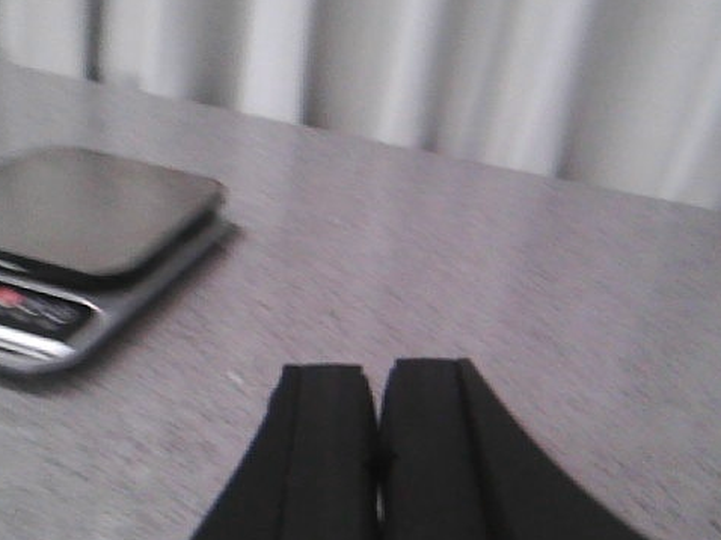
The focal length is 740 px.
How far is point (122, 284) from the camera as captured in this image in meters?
0.386

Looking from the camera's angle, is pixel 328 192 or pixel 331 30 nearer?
pixel 328 192

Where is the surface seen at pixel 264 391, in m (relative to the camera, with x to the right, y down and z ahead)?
(-0.046, 0.058, 0.362)

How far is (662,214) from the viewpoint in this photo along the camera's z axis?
2.123 feet

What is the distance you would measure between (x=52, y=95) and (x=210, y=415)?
0.487 m

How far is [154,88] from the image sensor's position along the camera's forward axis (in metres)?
0.758

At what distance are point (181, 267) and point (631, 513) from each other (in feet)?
0.847

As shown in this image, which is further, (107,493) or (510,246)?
(510,246)

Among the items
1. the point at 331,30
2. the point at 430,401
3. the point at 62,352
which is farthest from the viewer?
the point at 331,30

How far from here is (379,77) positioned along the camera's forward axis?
2.378ft

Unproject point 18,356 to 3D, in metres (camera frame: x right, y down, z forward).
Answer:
(-0.149, 0.037, 0.330)

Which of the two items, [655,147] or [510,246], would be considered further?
[655,147]

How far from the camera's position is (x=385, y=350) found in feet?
1.338

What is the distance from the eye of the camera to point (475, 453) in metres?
0.088

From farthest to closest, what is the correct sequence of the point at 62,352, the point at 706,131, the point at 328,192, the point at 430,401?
the point at 706,131
the point at 328,192
the point at 62,352
the point at 430,401

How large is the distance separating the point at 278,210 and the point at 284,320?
0.486 feet

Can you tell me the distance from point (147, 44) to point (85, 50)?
0.076 m

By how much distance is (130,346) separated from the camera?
377 mm

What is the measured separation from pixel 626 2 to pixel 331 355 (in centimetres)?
44.4

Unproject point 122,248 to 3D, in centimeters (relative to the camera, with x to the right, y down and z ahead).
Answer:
(-12.5, -1.2, 39.2)

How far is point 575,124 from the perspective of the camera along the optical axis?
693 millimetres

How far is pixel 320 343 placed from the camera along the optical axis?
1.328 ft

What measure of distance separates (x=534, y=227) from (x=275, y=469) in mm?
525
